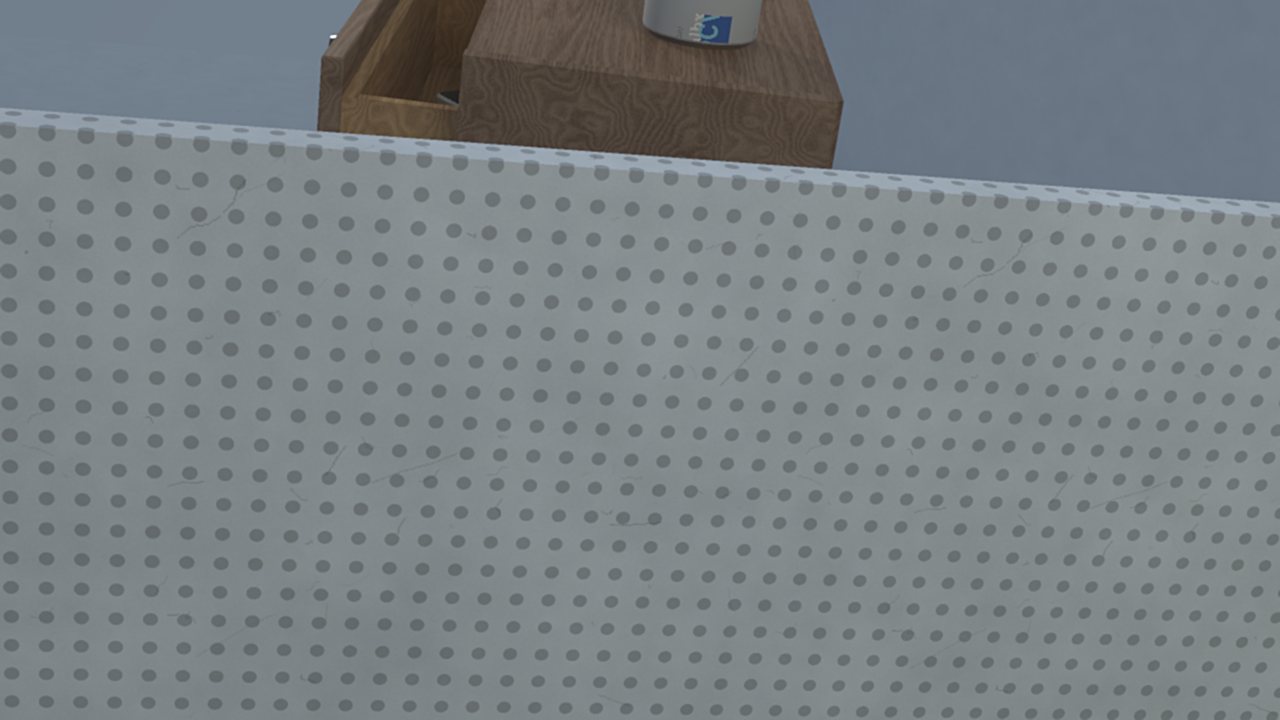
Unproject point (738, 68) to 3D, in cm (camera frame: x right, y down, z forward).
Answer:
(5.4, -15.9, 100.2)

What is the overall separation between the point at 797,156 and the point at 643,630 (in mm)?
310

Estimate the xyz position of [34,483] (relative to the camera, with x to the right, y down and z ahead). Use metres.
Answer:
(-0.230, 0.047, 0.696)

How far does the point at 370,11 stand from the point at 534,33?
0.118 meters

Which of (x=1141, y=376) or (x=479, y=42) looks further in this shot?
(x=479, y=42)

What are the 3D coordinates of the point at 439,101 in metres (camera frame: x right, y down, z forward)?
(-0.143, -0.184, 1.305)

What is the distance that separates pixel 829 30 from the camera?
514.3 centimetres

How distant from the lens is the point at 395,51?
3.734 ft

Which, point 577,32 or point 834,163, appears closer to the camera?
point 577,32

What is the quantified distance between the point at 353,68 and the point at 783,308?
0.391 m

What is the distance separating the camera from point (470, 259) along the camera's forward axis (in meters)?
0.688

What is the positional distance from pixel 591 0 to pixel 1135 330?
1.565 feet

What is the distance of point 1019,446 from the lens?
0.762 meters

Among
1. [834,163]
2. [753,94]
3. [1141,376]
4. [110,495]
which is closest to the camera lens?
[110,495]

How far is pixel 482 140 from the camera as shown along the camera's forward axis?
969 millimetres

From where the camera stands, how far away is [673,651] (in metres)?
0.776

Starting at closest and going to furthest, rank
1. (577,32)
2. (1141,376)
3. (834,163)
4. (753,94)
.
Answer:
(1141,376) < (753,94) < (577,32) < (834,163)

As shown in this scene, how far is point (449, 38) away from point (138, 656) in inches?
29.95

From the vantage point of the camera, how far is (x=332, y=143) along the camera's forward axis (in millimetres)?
668

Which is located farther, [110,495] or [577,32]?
[577,32]

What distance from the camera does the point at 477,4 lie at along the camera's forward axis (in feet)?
4.559

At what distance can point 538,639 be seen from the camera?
76.2 centimetres

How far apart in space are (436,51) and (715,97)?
1.629 ft
